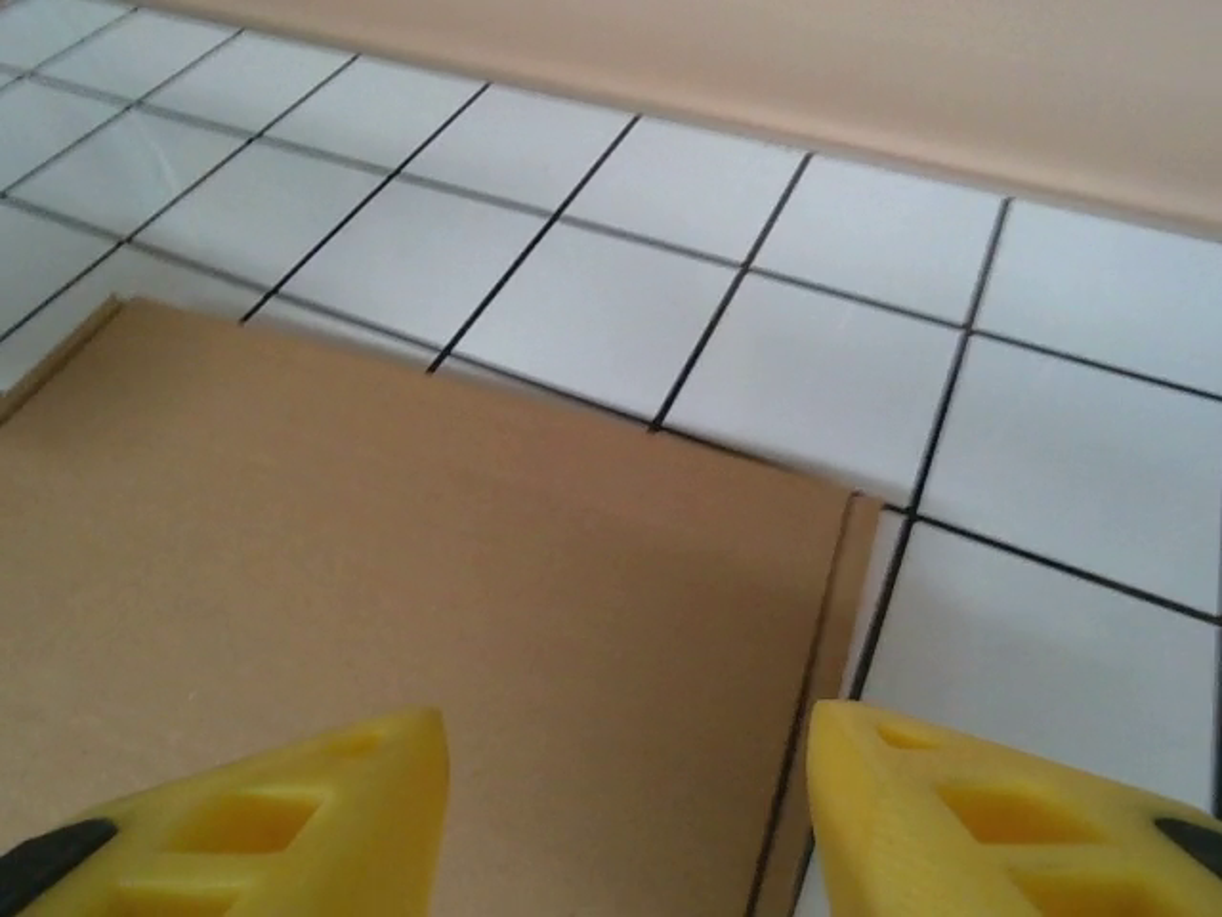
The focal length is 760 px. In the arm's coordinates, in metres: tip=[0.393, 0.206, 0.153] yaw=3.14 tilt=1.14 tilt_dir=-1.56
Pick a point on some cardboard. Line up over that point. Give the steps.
Cardboard: pixel (273, 539)
Where the gripper would land: (651, 916)
Offset right in the picture ~ -0.133 m
Offset up in the picture ~ 0.122 m
Picture right, in the arm's axes = (cos(yaw), sin(yaw)) = (cos(3.14), sin(3.14)) = (-1.000, 0.002)
Picture up, in the arm's axes = (-sin(yaw), cos(yaw)) = (-0.002, -1.000)
Move = offset right * picture right + offset up * picture up = -0.133 * (-1.000, 0.002) + 0.122 * (-0.002, -1.000) = (0.133, -0.122) m
Goal = tip + move = (0.393, 0.206) + (0.133, -0.122) = (0.526, 0.084) m
Length of the move = sqrt(0.133**2 + (-0.122)**2) = 0.180 m
Lined up to begin with (within 0.02 m)? 0.180 >= 0.02, so no
